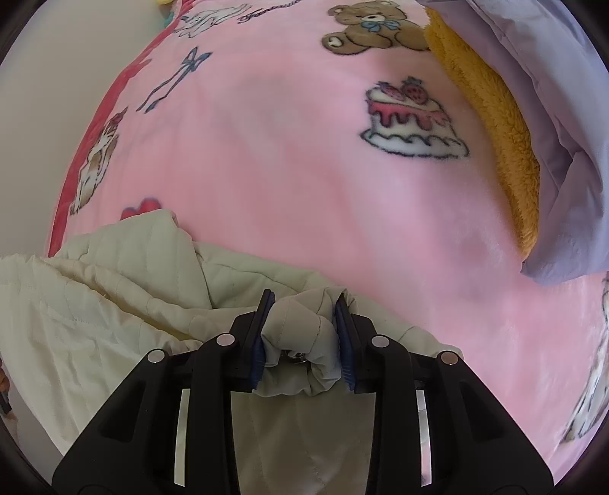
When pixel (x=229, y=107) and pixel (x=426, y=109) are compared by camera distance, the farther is pixel (x=229, y=107).
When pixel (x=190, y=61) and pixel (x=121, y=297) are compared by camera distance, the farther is pixel (x=190, y=61).
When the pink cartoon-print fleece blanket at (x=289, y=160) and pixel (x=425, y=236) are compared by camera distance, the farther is the pink cartoon-print fleece blanket at (x=289, y=160).
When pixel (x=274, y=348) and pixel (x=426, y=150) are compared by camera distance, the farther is pixel (x=426, y=150).
